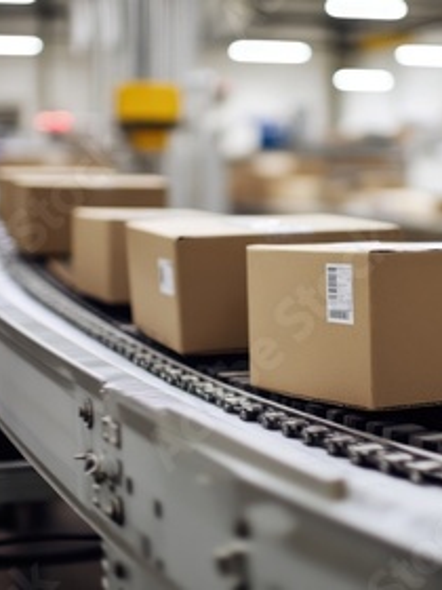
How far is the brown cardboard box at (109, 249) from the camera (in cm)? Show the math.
Edge pixels: (72, 213), (214, 214)
Real size ≈ 33.0 cm
Size in the image = √((214 - 72)² + (214 - 213)²) = 142 px
Focal length ≈ 1120 px
Depth = focal length · real size / size in the image = 1120 · 33.0 / 142 = 260.3 cm
